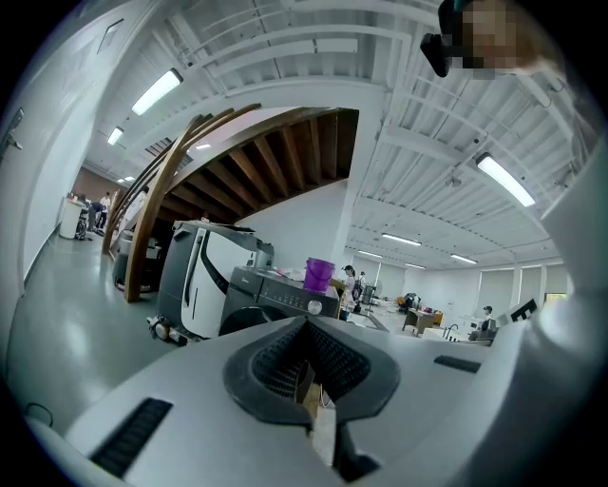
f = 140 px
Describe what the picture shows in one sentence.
A fisheye view over a gripper shows a bright indoor workspace with brown stairs, grey and white machines, a purple container and people working at tables in the background.
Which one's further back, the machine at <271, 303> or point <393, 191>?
Point <393, 191>
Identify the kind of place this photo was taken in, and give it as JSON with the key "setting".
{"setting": "large indoor workspace"}
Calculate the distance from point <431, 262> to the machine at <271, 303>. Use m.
6.08 m
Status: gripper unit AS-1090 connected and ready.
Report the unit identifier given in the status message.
AS-1090
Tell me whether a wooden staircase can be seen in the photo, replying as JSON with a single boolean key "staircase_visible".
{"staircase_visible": true}
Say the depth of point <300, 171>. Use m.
1.82 m
